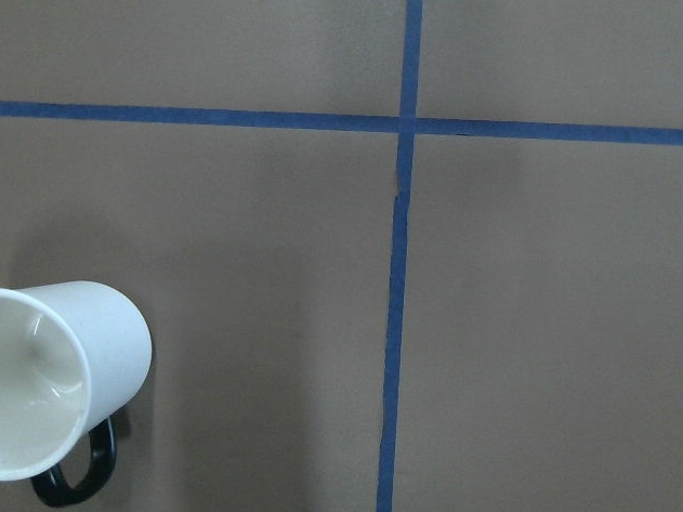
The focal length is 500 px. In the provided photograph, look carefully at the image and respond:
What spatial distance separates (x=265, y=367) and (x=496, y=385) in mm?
149

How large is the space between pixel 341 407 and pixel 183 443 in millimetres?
108

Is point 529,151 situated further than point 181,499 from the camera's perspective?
No

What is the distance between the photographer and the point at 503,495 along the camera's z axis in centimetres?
32.4

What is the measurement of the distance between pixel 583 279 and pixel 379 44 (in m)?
0.196

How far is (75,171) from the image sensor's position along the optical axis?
1.075 ft

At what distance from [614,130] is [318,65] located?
0.620ft

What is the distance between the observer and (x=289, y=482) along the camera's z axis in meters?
0.330

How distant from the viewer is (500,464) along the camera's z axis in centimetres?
32.3

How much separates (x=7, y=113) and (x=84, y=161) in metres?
0.062

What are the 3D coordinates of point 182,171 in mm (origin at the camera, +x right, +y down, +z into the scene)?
(-103, -55, 324)

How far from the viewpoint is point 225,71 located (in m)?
0.320

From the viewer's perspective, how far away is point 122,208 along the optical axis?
12.89 inches

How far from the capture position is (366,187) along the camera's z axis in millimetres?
319

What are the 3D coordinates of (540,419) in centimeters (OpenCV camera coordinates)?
(12.8, 10.5, 32.1)

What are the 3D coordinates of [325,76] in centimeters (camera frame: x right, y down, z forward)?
(-1.0, -11.4, 31.7)

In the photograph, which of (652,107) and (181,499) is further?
(181,499)

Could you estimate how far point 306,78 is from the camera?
12.49 inches

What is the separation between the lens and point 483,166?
1.033ft

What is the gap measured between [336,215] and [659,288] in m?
0.209
